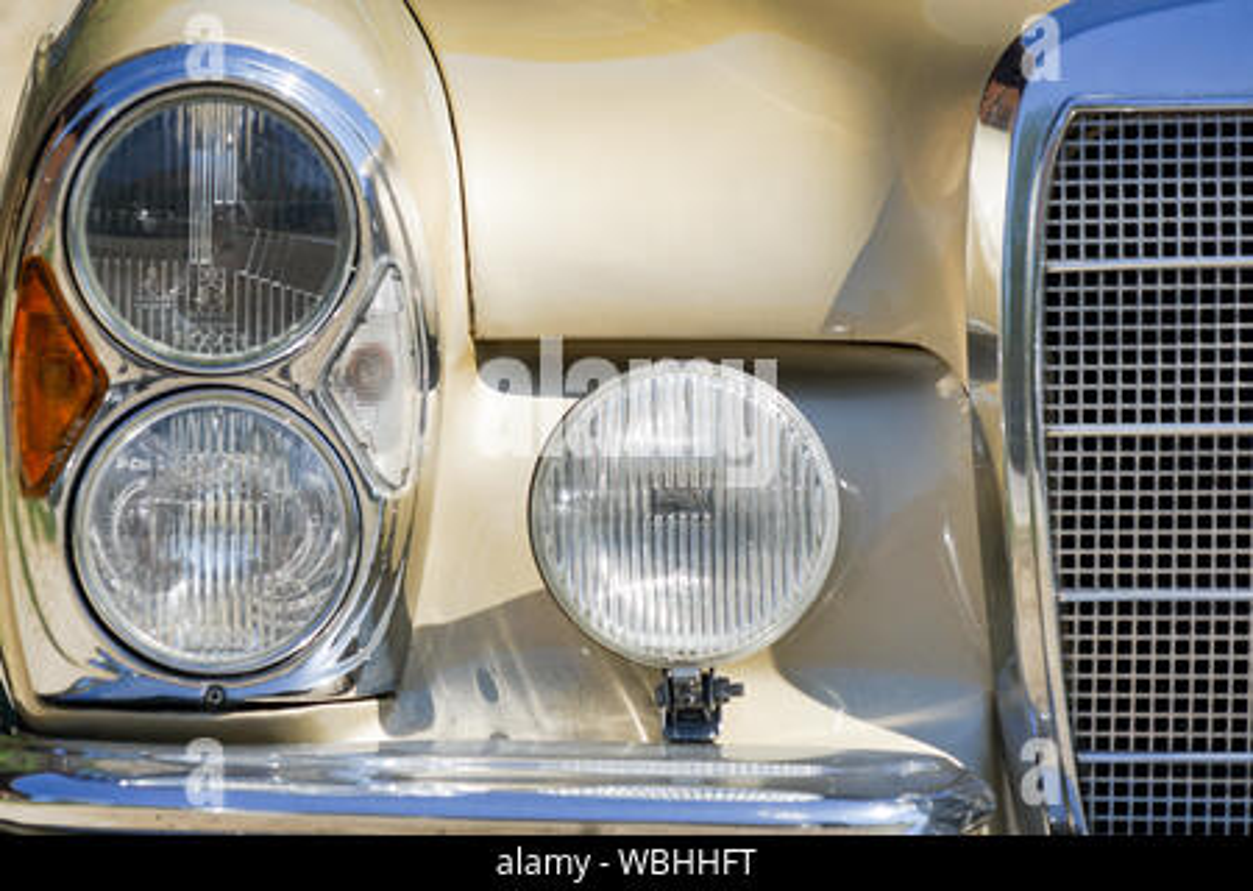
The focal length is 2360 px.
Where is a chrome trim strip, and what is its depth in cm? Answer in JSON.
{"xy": [1017, 430], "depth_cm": 117.3}
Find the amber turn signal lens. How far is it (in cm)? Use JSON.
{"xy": [48, 380], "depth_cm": 112.4}
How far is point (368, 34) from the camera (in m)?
1.16
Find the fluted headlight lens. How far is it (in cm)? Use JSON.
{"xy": [686, 513], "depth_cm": 113.3}
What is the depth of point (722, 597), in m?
1.13
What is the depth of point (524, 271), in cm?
117.3
